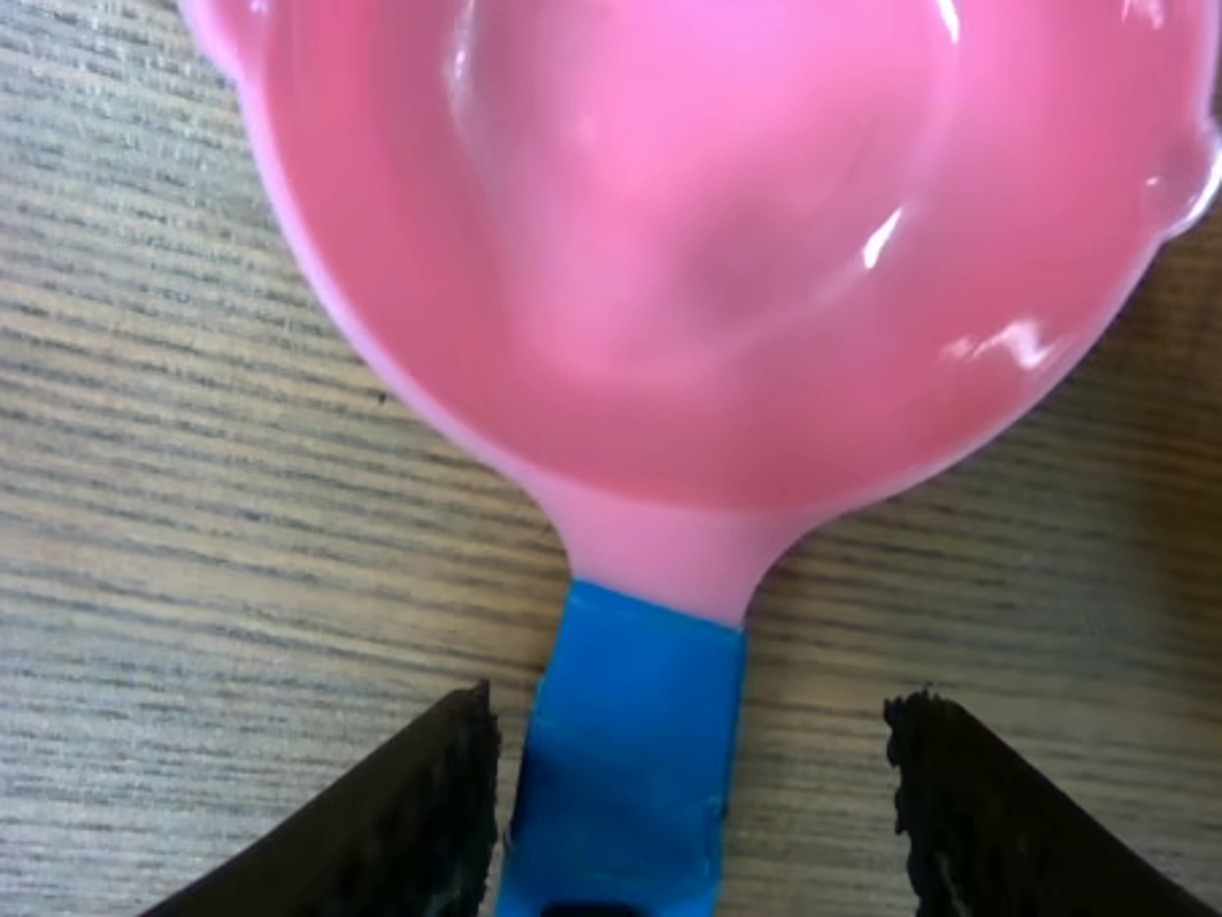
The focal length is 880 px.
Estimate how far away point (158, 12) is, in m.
0.092
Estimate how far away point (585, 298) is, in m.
0.096
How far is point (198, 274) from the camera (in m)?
0.097
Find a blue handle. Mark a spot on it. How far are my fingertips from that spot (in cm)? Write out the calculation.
Where the fingertips would meet: pixel (706, 743), depth ≈ 9.5 cm
Blue handle: pixel (633, 729), depth ≈ 8.4 cm
Ahead = object depth - fingertip depth = 8.4 - 9.5 = -1.1 cm
Right of the fingertips ≈ -0.7 cm
Down from the fingertips ≈ -0.5 cm
Distance = √(ahead² + right² + down²) = √((-1.1)² + (-0.7)² + (-0.5)²) = 1.4 cm
